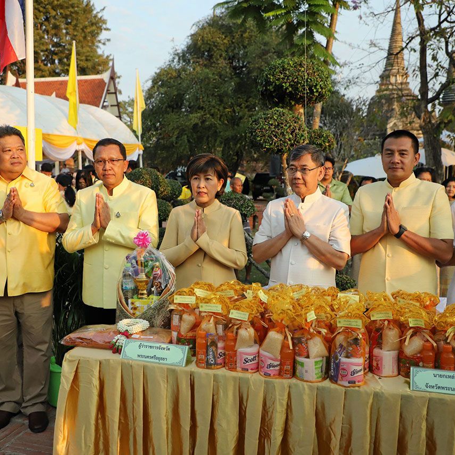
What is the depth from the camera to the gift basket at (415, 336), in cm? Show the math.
Edges: (409, 302), (407, 378)
True span across the line of sight ≈ 32.7 cm
Apparent span = √((409 - 407)² + (378 - 302)²) = 76 px
Focal length ≈ 490 px
Depth = focal length · true span / apparent span = 490 · 32.7 / 76 = 210.8 cm
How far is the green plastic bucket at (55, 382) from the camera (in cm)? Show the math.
Edges: (54, 357), (51, 406)
True span across the line of sight ≈ 37.8 cm
Apparent span = √((54 - 51)² + (406 - 357)²) = 49 px
Depth = focal length · true span / apparent span = 490 · 37.8 / 49 = 378.0 cm
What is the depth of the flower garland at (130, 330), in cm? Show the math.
Edges: (112, 352), (147, 321)
True span across the line of sight ≈ 24.5 cm
Apparent span = √((147 - 112)² + (352 - 321)²) = 47 px
Depth = focal length · true span / apparent span = 490 · 24.5 / 47 = 255.4 cm
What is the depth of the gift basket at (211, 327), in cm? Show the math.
Edges: (214, 294), (209, 369)
True span across the line of sight ≈ 35.3 cm
Apparent span = √((214 - 209)² + (369 - 294)²) = 75 px
Depth = focal length · true span / apparent span = 490 · 35.3 / 75 = 230.6 cm
